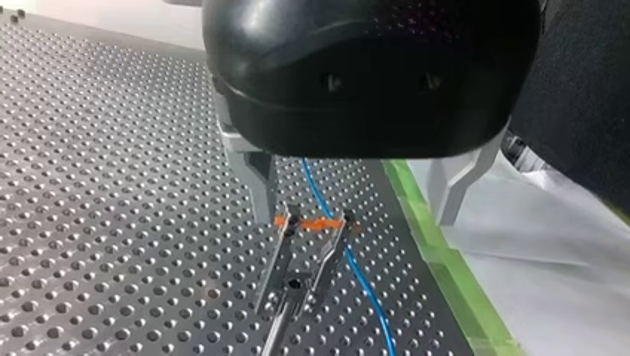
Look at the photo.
**Question:** Quick one: depth of the spot at column 439, row 292? Roughly is fine.
**Answer:** 43 cm.

**Question:** please estimate depth for the spot at column 293, row 100
Roughly is fine.
**Answer:** Estimated at 8 cm.

**Question:** Quick one: the spot at column 46, row 202 or the spot at column 124, row 125, which is farther out from the camera?
**Answer:** That's the spot at column 124, row 125.

**Question:** If I drew a straight line from the spot at column 293, row 100 to the spot at column 439, row 292, how long would it be? Roughly is fine.
**Answer:** I'd say 38 cm.

**Question:** Please report the distance between the lens and the spot at column 430, row 248. Roughly is fine.
**Answer:** Estimated at 48 cm.

**Question:** Can you tell how far the spot at column 437, row 254 is from the camera? Roughly is fine.
**Answer:** Roughly 48 cm from the viewpoint.

